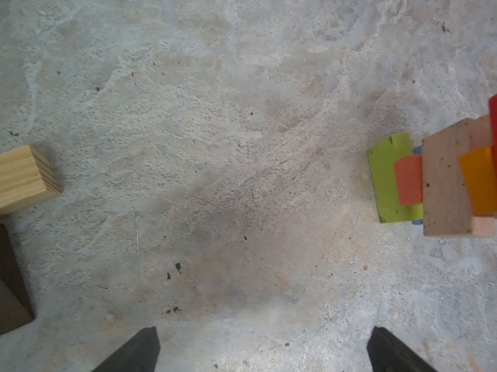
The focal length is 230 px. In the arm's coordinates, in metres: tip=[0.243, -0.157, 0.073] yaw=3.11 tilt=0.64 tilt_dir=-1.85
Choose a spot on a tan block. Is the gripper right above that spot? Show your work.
Tan block: pixel (0, 183)
Going straight down, the gripper lands at: (244, 301)
Offset right in the picture ≈ -0.145 m
Offset up in the picture ≈ 0.071 m
Picture right, in the arm's axes = (cos(yaw), sin(yaw)) = (cos(3.11), sin(3.11)) = (-1.000, 0.032)
Picture up, in the arm's axes = (-sin(yaw), cos(yaw)) = (-0.032, -1.000)
Move = offset right * picture right + offset up * picture up = -0.145 * (-1.000, 0.032) + 0.071 * (-0.032, -1.000) = (0.143, -0.076) m
Target = tip + move = (0.243, -0.157) + (0.143, -0.076) = (0.386, -0.233) m
Length of the move = sqrt(0.143^2 + (-0.076)^2) = 0.162 m
Lined up (within 0.02 m)? 0.162 >= 0.02, so no
